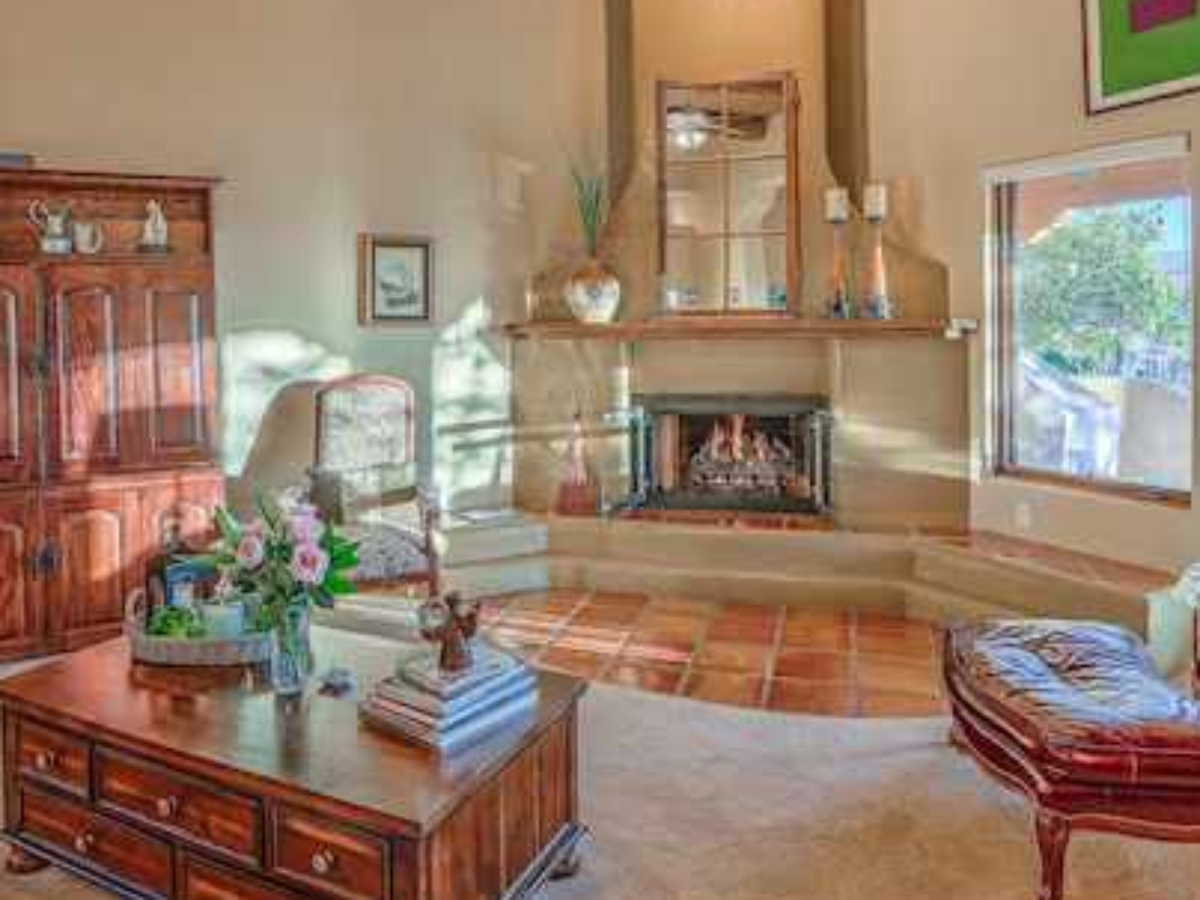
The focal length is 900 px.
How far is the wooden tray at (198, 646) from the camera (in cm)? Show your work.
Edge pixels: (124, 610), (268, 663)
Physical size ≈ 40.8 cm
Apparent size = sqrt((268 - 124)^2 + (663 - 610)^2) = 153 px
Depth = focal length * physical size / apparent size = 900 * 40.8 / 153 = 240.0 cm
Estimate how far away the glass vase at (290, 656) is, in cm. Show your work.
Edge pixels: (291, 605), (291, 695)
Physical size ≈ 22.2 cm
Apparent size = 695 - 605 = 90 px
Depth = focal length * physical size / apparent size = 900 * 22.2 / 90 = 222.0 cm
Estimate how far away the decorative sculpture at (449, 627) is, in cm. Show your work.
Edge pixels: (451, 591), (451, 672)
Physical size ≈ 18.7 cm
Apparent size = 672 - 591 = 81 px
Depth = focal length * physical size / apparent size = 900 * 18.7 / 81 = 207.8 cm
